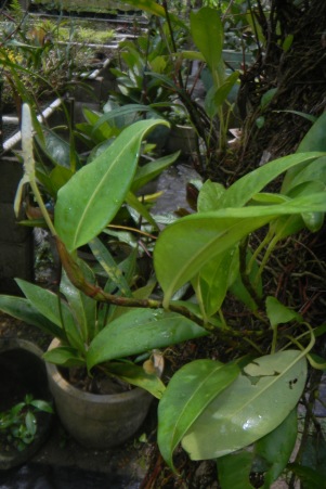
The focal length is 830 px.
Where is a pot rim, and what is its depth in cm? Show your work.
Pixel: (88, 395)
Opposite edges: (47, 370), (150, 395)
Apparent size = √((150 - 47)² + (395 - 370)²) = 106 px
Actual size ≈ 23.4 cm
Distance from the camera = focal length × actual size / apparent size = 830 × 23.4 / 106 = 183.2 cm
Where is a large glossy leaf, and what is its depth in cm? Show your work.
Pixel: (99, 188)
Opposite edges: (63, 241), (152, 119)
Apparent size = √((152 - 63)² + (241 - 119)²) = 151 px
Actual size ≈ 21.3 cm
Distance from the camera = focal length × actual size / apparent size = 830 × 21.3 / 151 = 117.1 cm
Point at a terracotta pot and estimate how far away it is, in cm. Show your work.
Pixel: (98, 411)
Opposite edges: (51, 391), (139, 427)
Apparent size = √((139 - 51)² + (427 - 391)²) = 95 px
Actual size ≈ 21.1 cm
Distance from the camera = focal length × actual size / apparent size = 830 × 21.1 / 95 = 184.3 cm
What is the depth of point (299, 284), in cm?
132.5
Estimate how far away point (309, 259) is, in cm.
132.2
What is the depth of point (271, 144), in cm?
141.7
